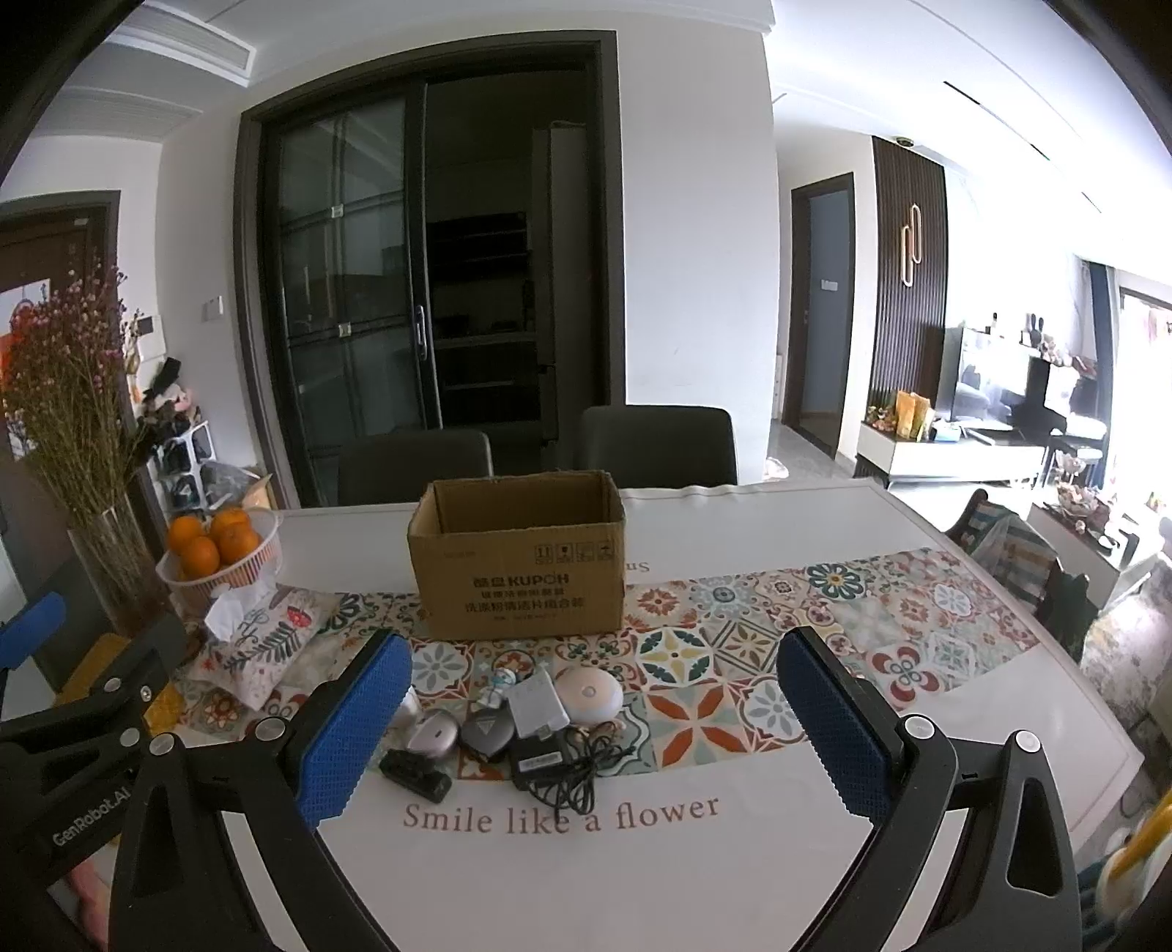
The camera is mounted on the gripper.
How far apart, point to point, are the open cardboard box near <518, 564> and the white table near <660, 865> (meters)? 0.324 m
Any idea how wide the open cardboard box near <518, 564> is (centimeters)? 22.9 cm
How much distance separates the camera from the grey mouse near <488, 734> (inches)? 14.4 in
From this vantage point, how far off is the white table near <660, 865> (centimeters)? 27.1 cm
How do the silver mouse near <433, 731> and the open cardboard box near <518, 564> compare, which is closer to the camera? The silver mouse
